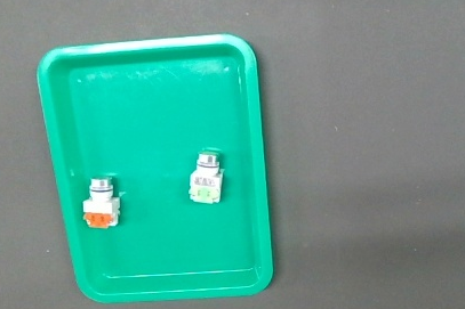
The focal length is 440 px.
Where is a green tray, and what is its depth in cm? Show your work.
Position in the image: (131, 110)
Edge pixels: (145, 41), (165, 299)
Size in the image = sqrt((165 - 145)**2 + (299 - 41)**2) = 259 px
True size ~ 33.5 cm
Depth = focal length * true size / size in the image = 440 * 33.5 / 259 = 56.9 cm
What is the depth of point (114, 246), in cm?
60.9
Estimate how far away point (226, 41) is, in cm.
51.4
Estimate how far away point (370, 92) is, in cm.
55.2
